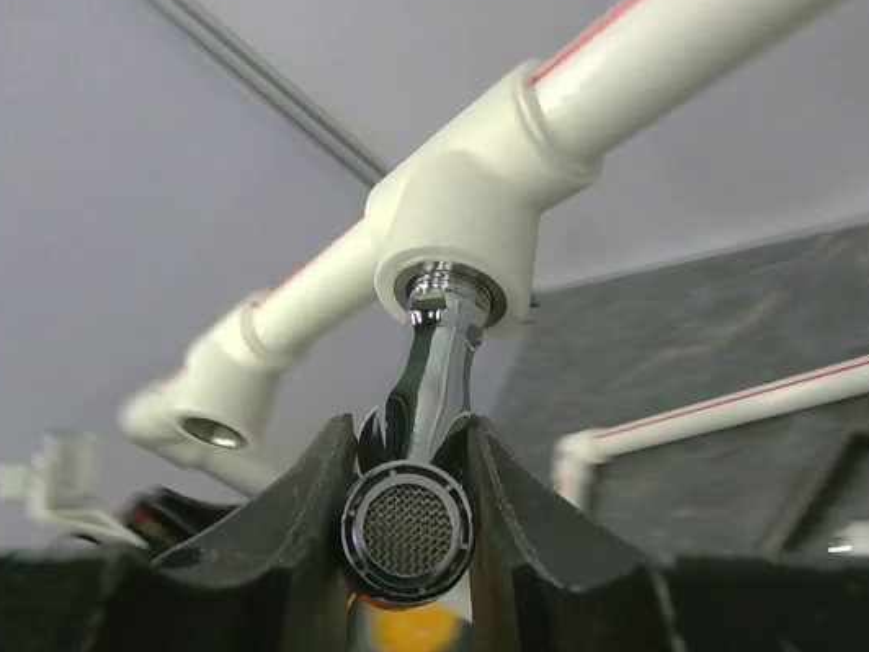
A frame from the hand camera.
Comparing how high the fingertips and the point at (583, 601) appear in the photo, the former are higher.
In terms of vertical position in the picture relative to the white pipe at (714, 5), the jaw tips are further down.
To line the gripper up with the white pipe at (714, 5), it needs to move 5.5 cm to the right.
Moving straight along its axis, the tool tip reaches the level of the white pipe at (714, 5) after 3.9 cm.
